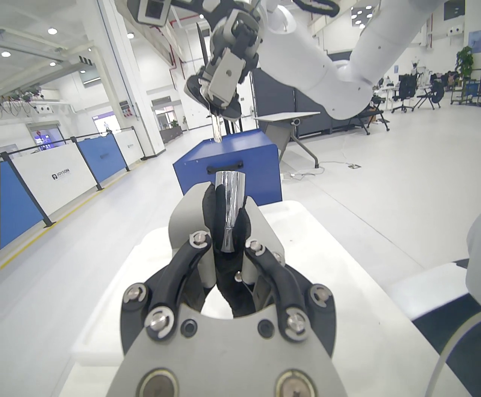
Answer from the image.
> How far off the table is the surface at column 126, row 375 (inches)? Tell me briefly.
It's 10.5 in up.
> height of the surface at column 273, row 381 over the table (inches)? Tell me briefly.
It's 10.2 in up.
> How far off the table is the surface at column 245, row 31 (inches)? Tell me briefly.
It's 15.6 in up.
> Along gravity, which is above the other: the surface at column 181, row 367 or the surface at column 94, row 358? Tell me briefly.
It's the surface at column 181, row 367.
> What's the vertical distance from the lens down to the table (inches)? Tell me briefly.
The camera is at 12.9 in.
